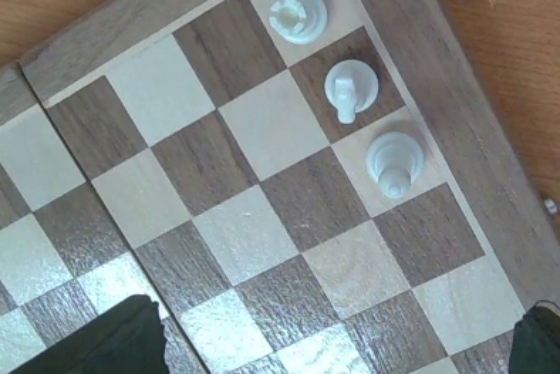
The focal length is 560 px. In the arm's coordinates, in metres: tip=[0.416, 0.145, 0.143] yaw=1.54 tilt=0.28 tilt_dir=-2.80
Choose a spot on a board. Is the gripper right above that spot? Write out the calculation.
Board: at (162, 154)
Going straight down, the gripper lands at: (374, 176)
Gap right in the image ≈ -0.077 m
Gap up in the image ≈ 0.006 m
Image right, in the arm's axes = (cos(yaw), sin(yaw)) = (cos(1.54), sin(1.54)) = (0.031, 1.000)
Image up, in the arm's axes = (-sin(yaw), cos(yaw)) = (-1.000, 0.031)
Move = gap right · image right + gap up · image up = -0.077 · (0.031, 1.000) + 0.006 · (-1.000, 0.031) = (-0.008, -0.077) m
Goal = tip + move = (0.416, 0.145) + (-0.008, -0.077) = (0.408, 0.068) m
Length of the move = √((-0.008)² + (-0.077)²) = 0.077 m
Lined up (within 0.02 m)? 0.077 ≥ 0.02, so no
